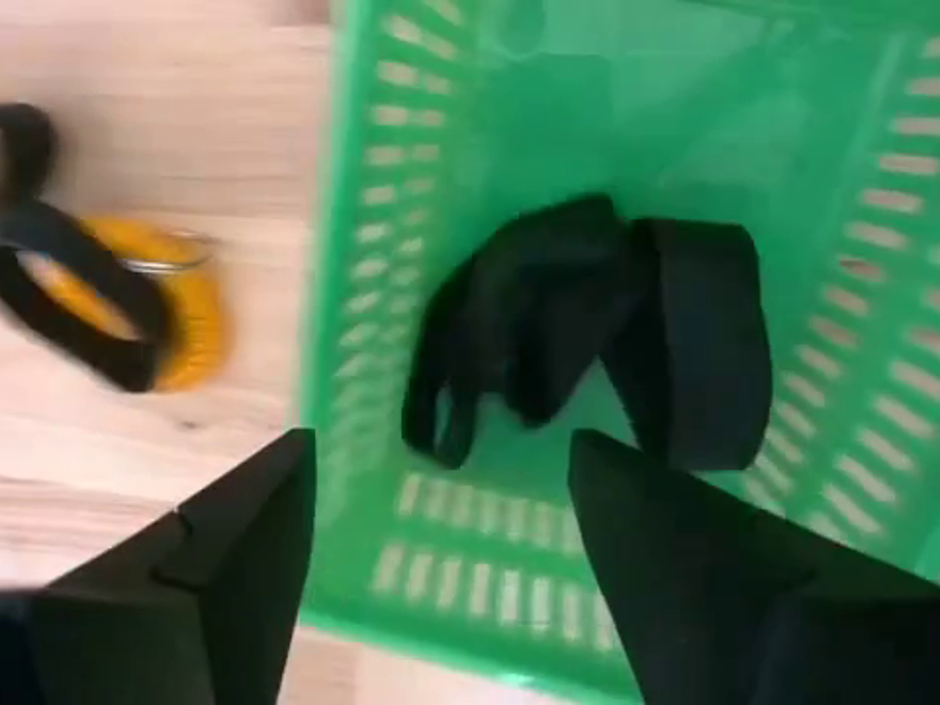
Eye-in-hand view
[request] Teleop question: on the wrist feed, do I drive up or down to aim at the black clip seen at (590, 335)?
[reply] up
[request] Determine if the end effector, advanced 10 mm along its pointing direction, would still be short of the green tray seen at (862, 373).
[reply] yes
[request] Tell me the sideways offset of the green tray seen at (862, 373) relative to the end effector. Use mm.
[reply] right 86
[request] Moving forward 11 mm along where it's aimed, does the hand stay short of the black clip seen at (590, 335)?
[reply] yes
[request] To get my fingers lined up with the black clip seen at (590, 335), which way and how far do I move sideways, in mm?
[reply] right 30
